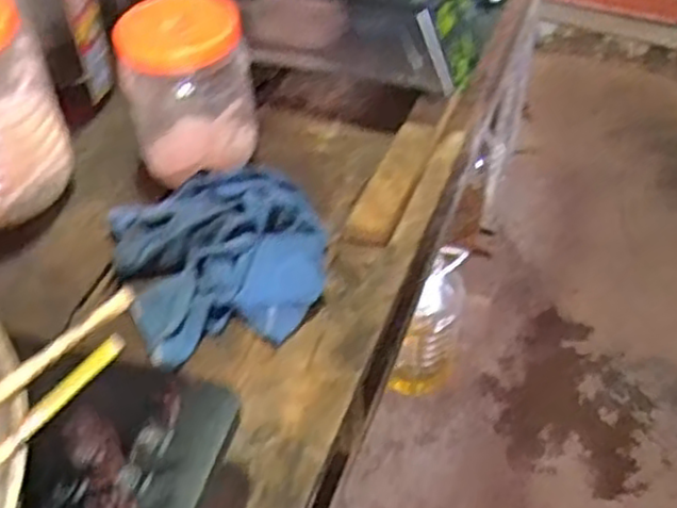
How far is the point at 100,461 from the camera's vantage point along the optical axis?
1.364 feet

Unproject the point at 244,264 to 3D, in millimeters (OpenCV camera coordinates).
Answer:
(-70, 8, 566)

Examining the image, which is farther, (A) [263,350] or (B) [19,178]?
(B) [19,178]

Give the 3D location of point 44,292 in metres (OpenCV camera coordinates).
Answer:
(-0.227, 0.030, 0.591)

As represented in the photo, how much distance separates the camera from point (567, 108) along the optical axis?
6.826 feet

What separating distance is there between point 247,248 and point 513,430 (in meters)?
0.997

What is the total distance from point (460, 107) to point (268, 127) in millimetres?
185

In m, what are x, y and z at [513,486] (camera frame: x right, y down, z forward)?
(0.318, 0.422, 1.366)

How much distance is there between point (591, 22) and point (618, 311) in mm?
982

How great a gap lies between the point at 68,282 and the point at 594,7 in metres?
1.977

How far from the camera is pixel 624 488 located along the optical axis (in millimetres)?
1351

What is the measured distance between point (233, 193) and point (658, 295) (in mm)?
1359

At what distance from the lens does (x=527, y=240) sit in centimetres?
177.3

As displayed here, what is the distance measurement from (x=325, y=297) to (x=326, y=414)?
0.343ft

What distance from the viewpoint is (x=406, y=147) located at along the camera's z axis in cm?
67.5

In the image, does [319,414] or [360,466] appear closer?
[319,414]

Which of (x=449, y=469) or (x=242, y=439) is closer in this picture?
(x=242, y=439)

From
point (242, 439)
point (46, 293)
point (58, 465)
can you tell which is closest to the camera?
point (58, 465)

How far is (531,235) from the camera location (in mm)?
1774

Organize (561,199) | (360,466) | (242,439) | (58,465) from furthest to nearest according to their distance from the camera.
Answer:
(561,199), (360,466), (242,439), (58,465)

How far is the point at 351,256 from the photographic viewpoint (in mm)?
608

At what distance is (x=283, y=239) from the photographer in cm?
58.7

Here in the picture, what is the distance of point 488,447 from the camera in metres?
1.399
